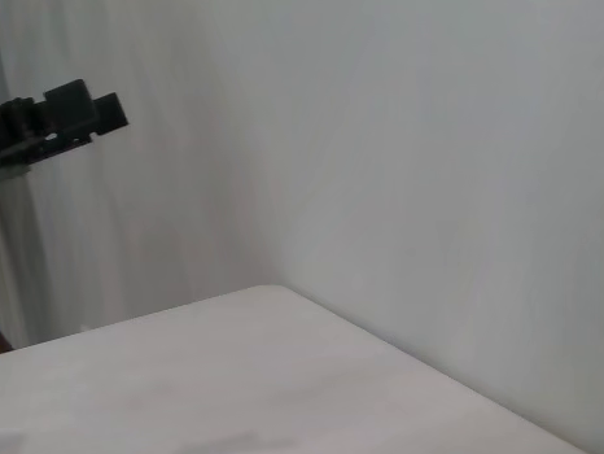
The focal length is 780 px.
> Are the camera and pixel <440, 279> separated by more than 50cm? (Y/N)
Y
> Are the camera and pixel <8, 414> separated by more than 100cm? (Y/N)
N
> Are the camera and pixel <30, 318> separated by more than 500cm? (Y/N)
N
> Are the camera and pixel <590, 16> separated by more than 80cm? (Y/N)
N
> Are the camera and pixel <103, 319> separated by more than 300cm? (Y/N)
N
